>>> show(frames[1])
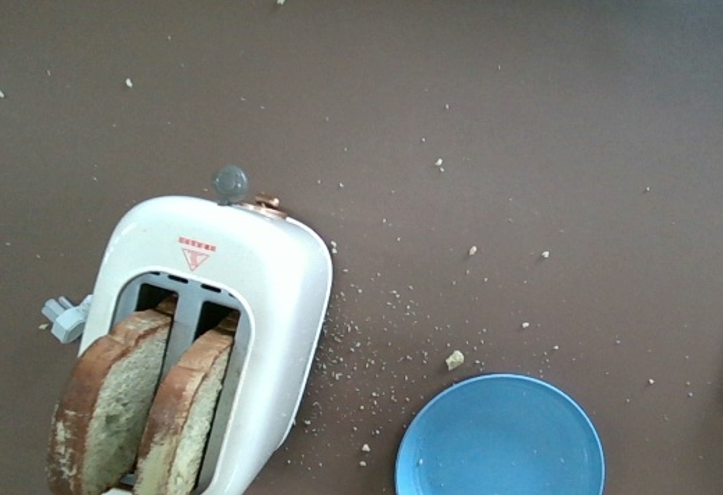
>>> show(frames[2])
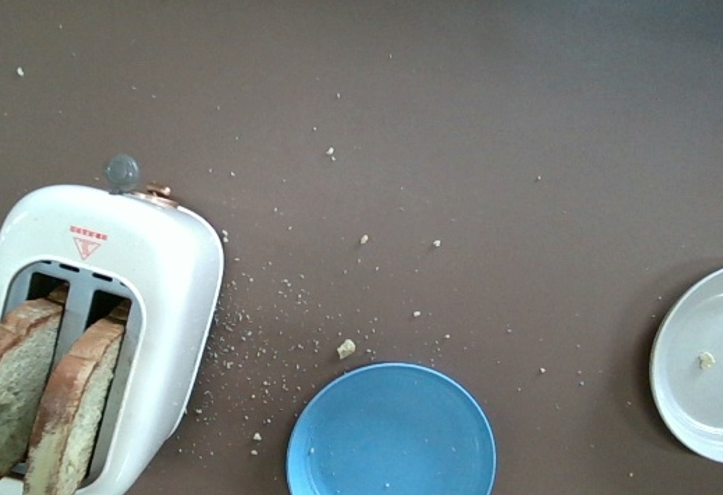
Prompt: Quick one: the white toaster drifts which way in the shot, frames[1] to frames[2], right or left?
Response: left

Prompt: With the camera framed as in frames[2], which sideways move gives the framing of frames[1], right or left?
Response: left

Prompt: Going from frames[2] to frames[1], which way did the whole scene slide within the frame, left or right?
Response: right

